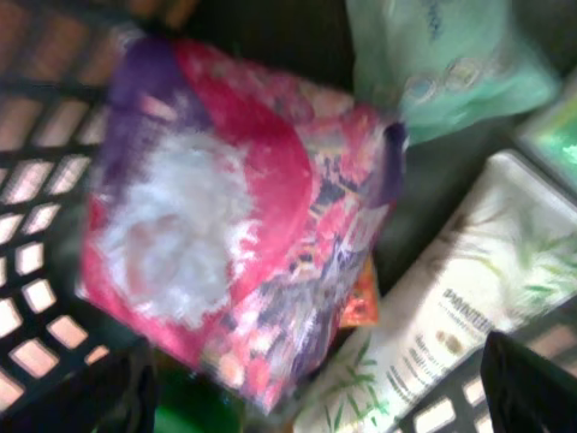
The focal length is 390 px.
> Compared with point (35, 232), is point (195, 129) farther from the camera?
Nope
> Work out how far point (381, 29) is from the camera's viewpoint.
14.7 centimeters
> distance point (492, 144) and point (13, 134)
20.3 centimeters
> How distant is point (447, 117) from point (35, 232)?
22.3 centimeters
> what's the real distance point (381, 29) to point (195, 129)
8.0 centimeters
